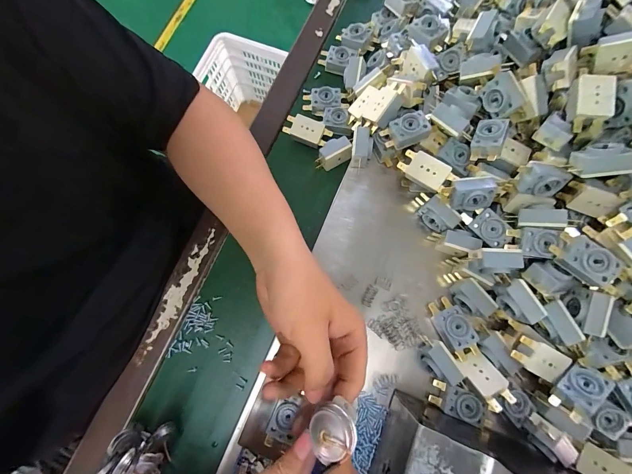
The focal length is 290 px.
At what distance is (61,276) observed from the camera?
0.269 metres

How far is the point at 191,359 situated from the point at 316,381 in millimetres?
178

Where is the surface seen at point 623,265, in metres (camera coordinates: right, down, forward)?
(0.251, 0.023, 0.237)

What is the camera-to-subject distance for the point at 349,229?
319 millimetres

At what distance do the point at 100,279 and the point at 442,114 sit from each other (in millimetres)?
379

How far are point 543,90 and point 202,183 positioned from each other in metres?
0.348

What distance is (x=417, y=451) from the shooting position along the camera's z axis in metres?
0.203

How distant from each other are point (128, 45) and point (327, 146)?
206 millimetres

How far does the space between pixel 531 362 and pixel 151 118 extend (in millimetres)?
410

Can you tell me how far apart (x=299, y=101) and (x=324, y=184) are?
0.386 feet

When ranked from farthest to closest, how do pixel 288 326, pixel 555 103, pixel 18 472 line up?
pixel 18 472, pixel 555 103, pixel 288 326

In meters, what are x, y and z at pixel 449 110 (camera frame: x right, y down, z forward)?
(0.135, -0.128, 0.292)

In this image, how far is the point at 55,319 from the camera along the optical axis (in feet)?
0.868

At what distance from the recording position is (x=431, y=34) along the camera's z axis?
1.067 feet

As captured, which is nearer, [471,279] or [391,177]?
[471,279]

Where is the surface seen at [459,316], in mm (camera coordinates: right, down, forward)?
(139, 77, 280)

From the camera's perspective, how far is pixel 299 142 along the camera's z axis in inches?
14.37

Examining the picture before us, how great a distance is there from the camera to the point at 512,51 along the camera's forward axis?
0.316m

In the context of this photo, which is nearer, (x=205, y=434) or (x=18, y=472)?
(x=205, y=434)

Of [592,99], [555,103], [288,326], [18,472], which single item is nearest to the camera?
[288,326]

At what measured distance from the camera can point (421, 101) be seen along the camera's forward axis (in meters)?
0.316

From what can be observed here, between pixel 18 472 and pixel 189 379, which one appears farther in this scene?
pixel 18 472

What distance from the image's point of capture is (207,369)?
31.2 cm
